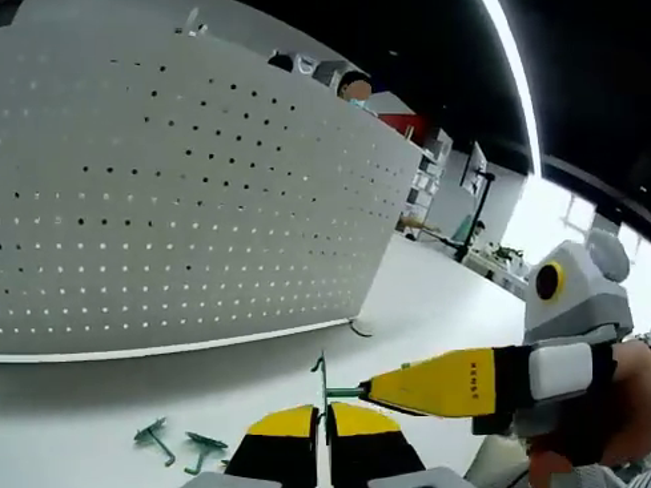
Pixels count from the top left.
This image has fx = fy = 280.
Q: Does the spot at pixel (510, 265) lie farther from the camera than the spot at pixel (117, 392)? Return a boolean.
A: true
Q: Does the spot at pixel (262, 45) lie farther from the camera than the spot at pixel (196, 104)? Return a boolean.
A: true
Q: Does the spot at pixel (353, 120) lie farther from the camera than the spot at pixel (429, 169)? Return a boolean.
A: false
Q: Can you tell how far the spot at pixel (344, 237) is from the camera? Reply in plain English.
A: 44.9cm.
Q: Estimate, in the real 3D scene, the distance from the spot at pixel (117, 392) to the spot at pixel (510, 265). Reply in plain English.
A: My estimate is 367.0cm.
